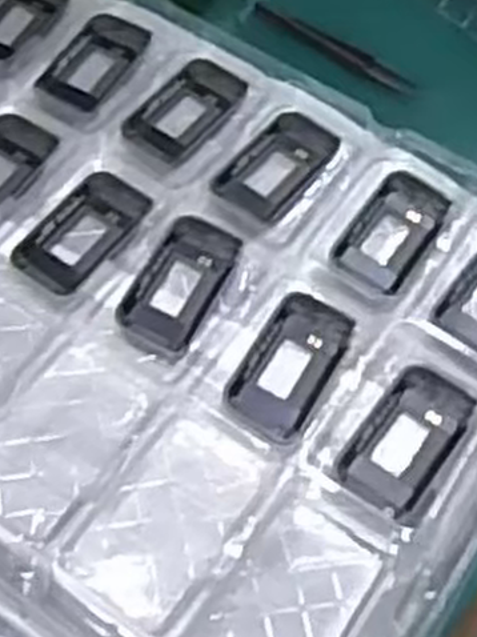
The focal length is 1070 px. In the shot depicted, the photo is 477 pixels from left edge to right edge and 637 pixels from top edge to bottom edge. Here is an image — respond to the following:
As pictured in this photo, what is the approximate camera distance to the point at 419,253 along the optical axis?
531 millimetres

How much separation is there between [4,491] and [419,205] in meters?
0.249

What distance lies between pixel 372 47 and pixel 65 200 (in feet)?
0.808

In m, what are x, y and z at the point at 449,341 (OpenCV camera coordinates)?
(0.096, 0.010, 0.508)

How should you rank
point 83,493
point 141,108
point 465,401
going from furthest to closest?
point 141,108
point 465,401
point 83,493

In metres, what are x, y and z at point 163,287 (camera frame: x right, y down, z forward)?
(-0.035, -0.015, 0.498)

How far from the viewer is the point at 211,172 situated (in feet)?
1.751

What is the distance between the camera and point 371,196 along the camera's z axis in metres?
0.541

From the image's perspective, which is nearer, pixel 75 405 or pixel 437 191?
pixel 75 405

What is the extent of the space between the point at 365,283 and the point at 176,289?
0.297 feet

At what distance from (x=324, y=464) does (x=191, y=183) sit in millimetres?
154

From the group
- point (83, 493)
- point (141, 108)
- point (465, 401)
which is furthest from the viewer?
point (141, 108)

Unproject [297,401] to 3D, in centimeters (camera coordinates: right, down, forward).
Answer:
(2.6, 3.7, 48.3)

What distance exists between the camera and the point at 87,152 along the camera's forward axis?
52.7 centimetres

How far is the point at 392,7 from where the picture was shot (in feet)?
2.216

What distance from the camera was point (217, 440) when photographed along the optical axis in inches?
18.48

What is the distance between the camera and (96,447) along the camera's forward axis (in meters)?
0.459

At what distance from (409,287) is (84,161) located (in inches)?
6.65

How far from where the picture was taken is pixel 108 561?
0.437 metres

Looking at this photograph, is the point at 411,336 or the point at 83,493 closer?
the point at 83,493

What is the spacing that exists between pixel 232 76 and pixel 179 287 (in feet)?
0.438

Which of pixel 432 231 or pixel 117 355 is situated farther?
pixel 432 231

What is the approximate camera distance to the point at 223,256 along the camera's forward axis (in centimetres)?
51.2
